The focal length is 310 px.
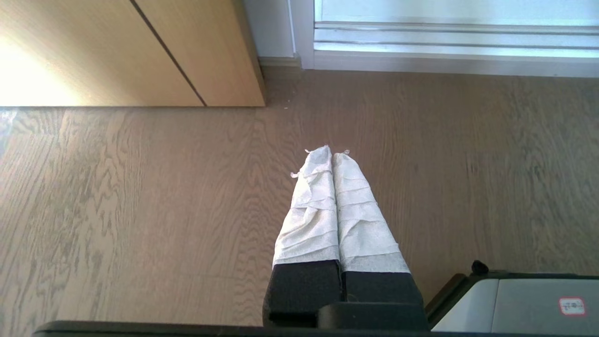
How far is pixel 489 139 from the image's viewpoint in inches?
30.50

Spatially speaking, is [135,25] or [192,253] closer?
[135,25]

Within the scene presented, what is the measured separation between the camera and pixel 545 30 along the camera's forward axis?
2.558 feet

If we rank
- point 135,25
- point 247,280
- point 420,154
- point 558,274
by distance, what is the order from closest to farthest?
point 558,274, point 135,25, point 247,280, point 420,154

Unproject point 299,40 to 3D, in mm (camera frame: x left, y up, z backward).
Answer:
(4, 323, -742)

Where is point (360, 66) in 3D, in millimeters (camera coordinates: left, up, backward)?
(-164, 293, -830)

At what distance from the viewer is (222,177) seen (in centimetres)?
77.1

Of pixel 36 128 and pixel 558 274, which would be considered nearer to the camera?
pixel 558 274

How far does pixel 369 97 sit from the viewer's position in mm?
820

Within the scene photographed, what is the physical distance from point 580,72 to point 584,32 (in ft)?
0.32

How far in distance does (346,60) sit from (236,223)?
0.52m

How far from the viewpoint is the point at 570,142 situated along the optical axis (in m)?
0.77

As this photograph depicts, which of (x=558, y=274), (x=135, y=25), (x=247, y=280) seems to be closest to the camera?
(x=558, y=274)

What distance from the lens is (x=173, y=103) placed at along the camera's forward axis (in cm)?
80.1

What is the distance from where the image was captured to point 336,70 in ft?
2.78

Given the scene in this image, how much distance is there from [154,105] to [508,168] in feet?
3.03

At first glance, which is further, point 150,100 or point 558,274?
point 150,100

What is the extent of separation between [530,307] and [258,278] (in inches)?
19.88

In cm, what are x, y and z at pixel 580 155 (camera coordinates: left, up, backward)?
(-69.6, 4.4, -75.5)

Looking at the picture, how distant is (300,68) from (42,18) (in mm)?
532

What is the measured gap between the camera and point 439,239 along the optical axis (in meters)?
0.71

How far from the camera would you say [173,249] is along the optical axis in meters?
0.72

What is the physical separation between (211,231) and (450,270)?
22.06 inches
